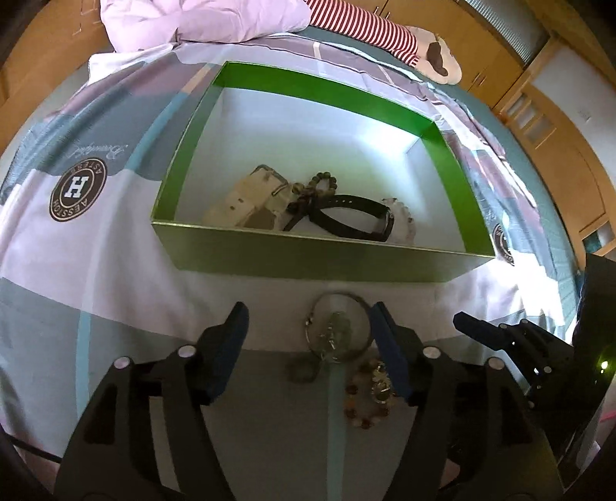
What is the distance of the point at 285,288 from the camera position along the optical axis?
0.604ft

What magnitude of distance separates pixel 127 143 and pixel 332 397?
325mm

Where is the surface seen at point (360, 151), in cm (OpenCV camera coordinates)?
(7.0, -12.3, 28.8)

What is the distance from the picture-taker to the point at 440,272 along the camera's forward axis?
199 millimetres

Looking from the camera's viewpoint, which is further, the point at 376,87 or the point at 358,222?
the point at 376,87

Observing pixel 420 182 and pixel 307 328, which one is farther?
pixel 420 182

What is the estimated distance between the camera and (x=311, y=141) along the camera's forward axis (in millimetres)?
268

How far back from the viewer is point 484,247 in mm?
192

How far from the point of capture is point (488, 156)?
1.411ft

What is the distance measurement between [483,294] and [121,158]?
0.469 metres

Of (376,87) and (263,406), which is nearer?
(263,406)

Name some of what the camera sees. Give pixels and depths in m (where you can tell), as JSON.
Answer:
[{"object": "pale bead bracelet", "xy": [402, 215]}, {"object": "checked bedsheet", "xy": [96, 269]}, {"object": "amber bead bracelet", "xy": [366, 401]}, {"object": "pink quilt", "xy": [200, 23]}, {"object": "silver bangle", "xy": [339, 331]}, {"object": "green box", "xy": [308, 254], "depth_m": 0.142}]

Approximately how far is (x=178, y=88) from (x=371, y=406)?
445 millimetres

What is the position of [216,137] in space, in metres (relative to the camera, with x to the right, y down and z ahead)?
(-0.101, -0.118, 0.228)

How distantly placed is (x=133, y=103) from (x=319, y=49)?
1.597ft

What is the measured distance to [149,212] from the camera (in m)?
0.172

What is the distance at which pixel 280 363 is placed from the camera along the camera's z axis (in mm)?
158

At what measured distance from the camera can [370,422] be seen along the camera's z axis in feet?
0.498
